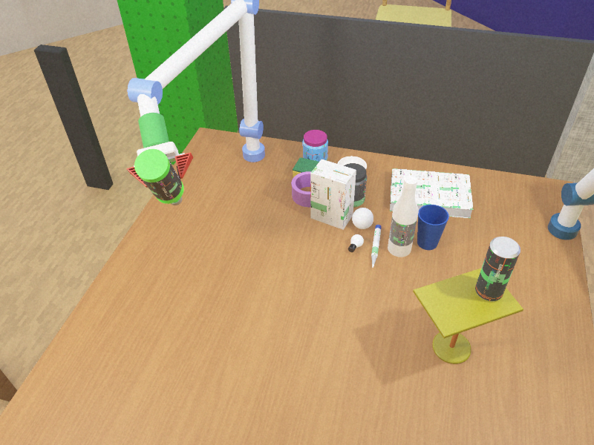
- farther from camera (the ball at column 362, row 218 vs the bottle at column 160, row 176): the ball
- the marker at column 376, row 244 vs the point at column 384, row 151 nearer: the marker at column 376, row 244
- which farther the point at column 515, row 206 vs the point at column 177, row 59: the point at column 515, row 206
